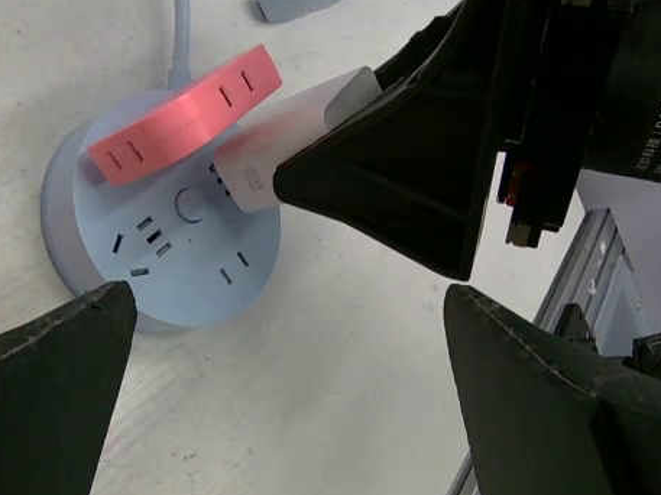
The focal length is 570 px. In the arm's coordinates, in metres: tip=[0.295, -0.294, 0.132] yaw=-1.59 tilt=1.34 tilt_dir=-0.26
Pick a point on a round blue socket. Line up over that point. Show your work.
Round blue socket: pixel (168, 233)
Going straight down, the gripper lands at: (91, 343)
Gap right in the image ≈ 0.012 m
Gap up in the image ≈ 0.041 m
Image right, in the arm's axes = (cos(yaw), sin(yaw)) = (cos(-1.59), sin(-1.59)) = (-0.019, -1.000)
Image up, in the arm's axes = (-sin(yaw), cos(yaw)) = (1.000, -0.019)
Move = gap right × image right + gap up × image up = 0.012 × (-0.019, -1.000) + 0.041 × (1.000, -0.019) = (0.041, -0.013) m
Target = tip + move = (0.295, -0.294) + (0.041, -0.013) = (0.336, -0.307) m
Distance to move = √(0.041² + (-0.013)²) = 0.043 m
Lined up before the move (within 0.02 m)? 0.043 ≥ 0.02, so no
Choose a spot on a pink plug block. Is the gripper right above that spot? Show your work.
Pink plug block: pixel (175, 129)
Going straight down, the gripper lands at: (91, 343)
Gap right in the image ≈ -0.020 m, after correcting for the viewing angle (in raw pixels, the point is right of the landing spot)
Gap up in the image ≈ 0.054 m
Image right, in the arm's axes = (cos(yaw), sin(yaw)) = (cos(-1.59), sin(-1.59)) = (-0.019, -1.000)
Image up, in the arm's axes = (-sin(yaw), cos(yaw)) = (1.000, -0.019)
Move = gap right × image right + gap up × image up = -0.020 × (-0.019, -1.000) + 0.054 × (1.000, -0.019) = (0.054, 0.019) m
Target = tip + move = (0.295, -0.294) + (0.054, 0.019) = (0.349, -0.275) m
Distance to move = √(0.054² + 0.019²) = 0.057 m
Lined up (within 0.02 m)? 0.057 ≥ 0.02, so no
